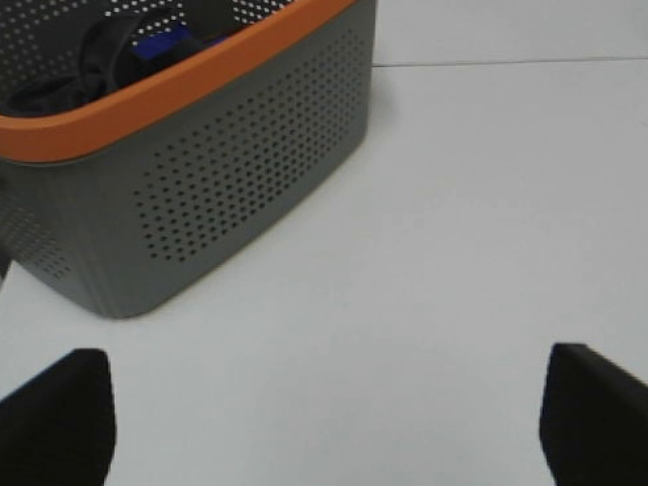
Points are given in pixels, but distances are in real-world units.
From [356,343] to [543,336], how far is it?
140 millimetres

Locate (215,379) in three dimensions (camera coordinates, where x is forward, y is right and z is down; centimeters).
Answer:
(47.0, -7.8, 9.8)

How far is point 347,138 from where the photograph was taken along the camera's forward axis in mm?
614

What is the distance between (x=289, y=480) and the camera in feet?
1.378

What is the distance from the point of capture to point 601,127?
2.194 ft

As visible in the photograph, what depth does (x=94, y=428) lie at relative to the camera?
11.1 centimetres

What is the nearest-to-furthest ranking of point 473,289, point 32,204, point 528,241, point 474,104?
1. point 32,204
2. point 473,289
3. point 528,241
4. point 474,104

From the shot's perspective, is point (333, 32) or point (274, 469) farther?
point (333, 32)

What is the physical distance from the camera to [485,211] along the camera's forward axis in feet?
1.920

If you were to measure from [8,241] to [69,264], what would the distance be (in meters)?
0.085

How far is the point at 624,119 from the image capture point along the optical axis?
677mm

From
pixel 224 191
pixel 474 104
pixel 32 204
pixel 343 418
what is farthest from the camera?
pixel 474 104

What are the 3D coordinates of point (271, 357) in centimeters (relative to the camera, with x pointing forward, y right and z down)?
(48.3, -3.8, 8.4)

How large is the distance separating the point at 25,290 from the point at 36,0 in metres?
0.256

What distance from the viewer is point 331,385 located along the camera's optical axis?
466mm

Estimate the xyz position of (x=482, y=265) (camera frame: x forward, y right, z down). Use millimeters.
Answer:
(541, 132, 18)

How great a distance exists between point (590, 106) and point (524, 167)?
0.137 metres

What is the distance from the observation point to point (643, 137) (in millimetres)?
656

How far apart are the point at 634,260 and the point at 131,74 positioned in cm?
43.7

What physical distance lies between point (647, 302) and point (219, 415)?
33.7 centimetres

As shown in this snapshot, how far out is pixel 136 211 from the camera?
0.432m

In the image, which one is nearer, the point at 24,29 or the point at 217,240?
the point at 217,240
